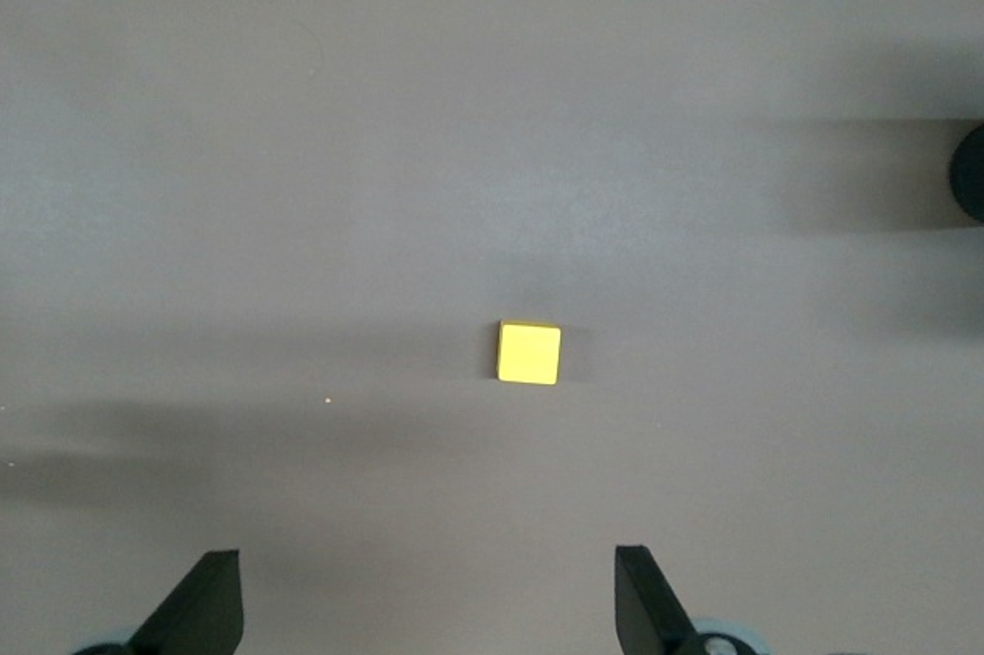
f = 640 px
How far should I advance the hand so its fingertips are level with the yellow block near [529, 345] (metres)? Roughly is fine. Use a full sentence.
To be level with the yellow block near [529, 345], the gripper must still advance 0.38m.
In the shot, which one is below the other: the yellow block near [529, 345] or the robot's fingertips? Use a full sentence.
In the shot, the robot's fingertips are below the yellow block near [529, 345].
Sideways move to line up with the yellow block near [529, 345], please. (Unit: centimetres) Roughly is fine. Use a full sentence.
With respect to the gripper tips, the lateral displacement of the yellow block near [529, 345] is 6cm to the right.
